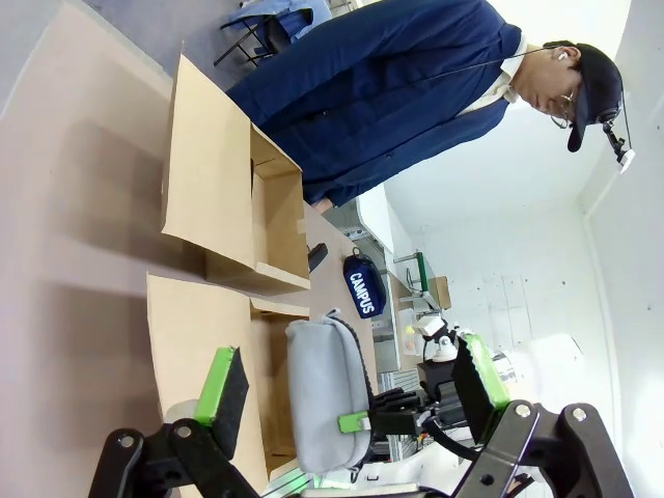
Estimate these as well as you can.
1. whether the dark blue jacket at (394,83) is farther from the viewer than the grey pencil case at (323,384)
Yes.
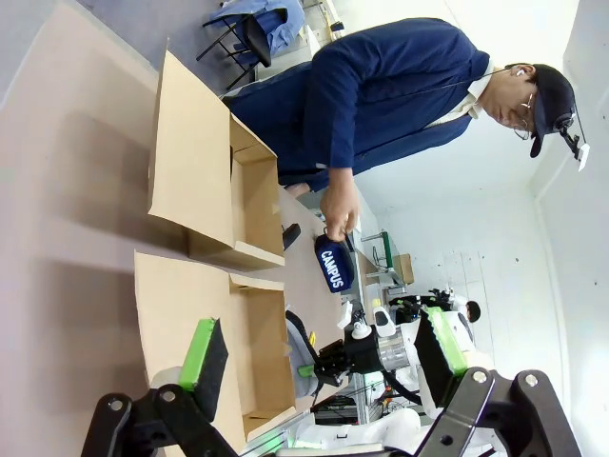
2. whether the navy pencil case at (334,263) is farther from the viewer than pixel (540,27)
No.
